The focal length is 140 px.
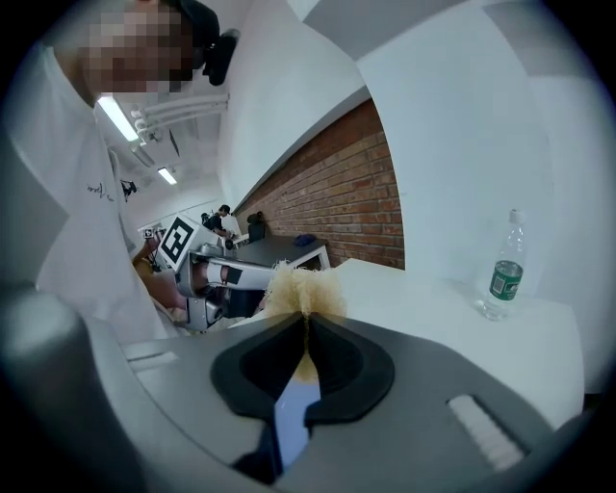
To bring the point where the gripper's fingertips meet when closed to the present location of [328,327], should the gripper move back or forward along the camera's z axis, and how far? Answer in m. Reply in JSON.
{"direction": "back", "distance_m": 0.025}

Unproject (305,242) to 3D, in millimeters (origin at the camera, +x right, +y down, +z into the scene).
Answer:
(-23, 7, 1114)

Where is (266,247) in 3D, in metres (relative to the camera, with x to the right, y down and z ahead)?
(-0.413, 0.066, 1.385)

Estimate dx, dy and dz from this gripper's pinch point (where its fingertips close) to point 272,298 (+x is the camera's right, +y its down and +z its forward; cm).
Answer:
(-2.4, -0.4, 1.3)

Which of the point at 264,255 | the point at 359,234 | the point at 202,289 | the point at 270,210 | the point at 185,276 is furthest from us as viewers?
the point at 270,210

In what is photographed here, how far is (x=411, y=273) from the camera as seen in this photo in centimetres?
42.7

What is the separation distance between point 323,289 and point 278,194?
56.93 inches

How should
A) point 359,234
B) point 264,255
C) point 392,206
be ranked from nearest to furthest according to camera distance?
point 392,206 → point 359,234 → point 264,255

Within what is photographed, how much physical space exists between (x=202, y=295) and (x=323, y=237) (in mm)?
978

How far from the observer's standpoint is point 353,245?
2.887ft

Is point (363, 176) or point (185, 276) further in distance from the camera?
point (363, 176)

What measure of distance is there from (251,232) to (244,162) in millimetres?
1056

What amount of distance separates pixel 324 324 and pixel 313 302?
0.029 m

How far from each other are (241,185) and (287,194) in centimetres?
113.9

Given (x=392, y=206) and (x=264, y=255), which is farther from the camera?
(x=264, y=255)

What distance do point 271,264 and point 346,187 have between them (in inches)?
25.73

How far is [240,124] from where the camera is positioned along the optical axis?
1.273 metres

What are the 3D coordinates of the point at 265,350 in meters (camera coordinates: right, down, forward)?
(-0.022, 0.056, 0.063)

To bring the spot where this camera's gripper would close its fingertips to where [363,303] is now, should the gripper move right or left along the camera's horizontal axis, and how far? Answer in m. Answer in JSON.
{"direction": "right", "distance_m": 0.165}

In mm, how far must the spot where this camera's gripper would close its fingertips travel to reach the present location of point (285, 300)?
17

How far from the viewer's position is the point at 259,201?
1.995 meters

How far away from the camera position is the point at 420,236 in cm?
37.6

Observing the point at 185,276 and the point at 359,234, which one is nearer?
the point at 185,276

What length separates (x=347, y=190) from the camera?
754mm

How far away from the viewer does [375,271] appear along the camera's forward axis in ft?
1.691

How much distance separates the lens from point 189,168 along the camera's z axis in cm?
330.4

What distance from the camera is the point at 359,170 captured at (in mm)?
649
